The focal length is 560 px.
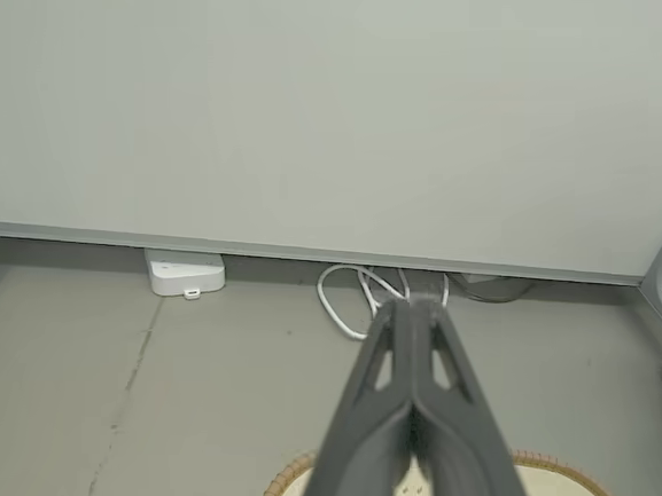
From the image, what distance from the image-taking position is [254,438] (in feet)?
2.02

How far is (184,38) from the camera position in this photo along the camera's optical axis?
61.6 cm

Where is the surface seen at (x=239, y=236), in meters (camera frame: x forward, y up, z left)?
(0.762, 0.015, 0.118)

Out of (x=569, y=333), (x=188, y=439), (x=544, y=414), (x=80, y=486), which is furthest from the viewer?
(x=569, y=333)

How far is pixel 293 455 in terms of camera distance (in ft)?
1.98

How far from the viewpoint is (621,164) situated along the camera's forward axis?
2.307 ft

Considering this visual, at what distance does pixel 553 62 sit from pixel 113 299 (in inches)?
24.47

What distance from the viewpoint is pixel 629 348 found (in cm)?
79.7

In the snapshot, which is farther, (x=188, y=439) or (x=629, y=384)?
(x=629, y=384)

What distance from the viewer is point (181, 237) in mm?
763

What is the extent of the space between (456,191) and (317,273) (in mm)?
255

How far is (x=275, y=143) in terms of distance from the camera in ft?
2.25

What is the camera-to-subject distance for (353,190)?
2.372 feet

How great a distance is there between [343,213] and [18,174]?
0.38 m

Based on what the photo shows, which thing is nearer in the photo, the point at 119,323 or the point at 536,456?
the point at 536,456

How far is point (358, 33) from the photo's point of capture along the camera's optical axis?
24.04 inches

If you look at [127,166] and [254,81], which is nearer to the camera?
[254,81]

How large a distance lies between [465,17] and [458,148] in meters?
0.15

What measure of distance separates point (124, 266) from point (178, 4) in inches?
14.91

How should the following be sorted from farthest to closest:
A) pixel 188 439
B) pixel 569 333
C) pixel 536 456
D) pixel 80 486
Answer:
pixel 569 333 → pixel 188 439 → pixel 80 486 → pixel 536 456

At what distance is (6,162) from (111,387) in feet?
0.94

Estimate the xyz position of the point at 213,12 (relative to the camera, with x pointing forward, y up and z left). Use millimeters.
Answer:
(600, 239, 116)

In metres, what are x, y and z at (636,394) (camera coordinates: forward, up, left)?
(0.721, -0.206, -0.426)
